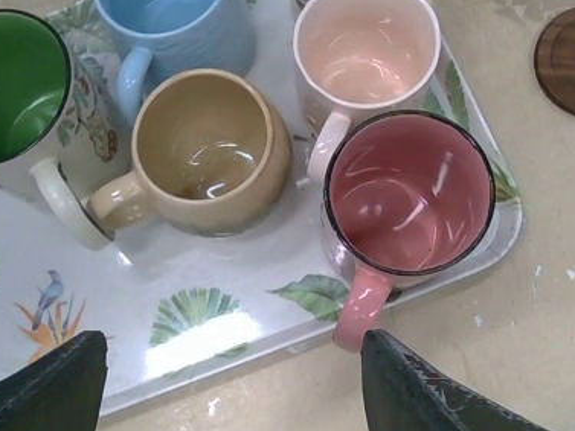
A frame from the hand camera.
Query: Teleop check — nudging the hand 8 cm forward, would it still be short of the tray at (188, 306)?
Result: yes
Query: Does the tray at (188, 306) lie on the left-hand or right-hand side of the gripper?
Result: left
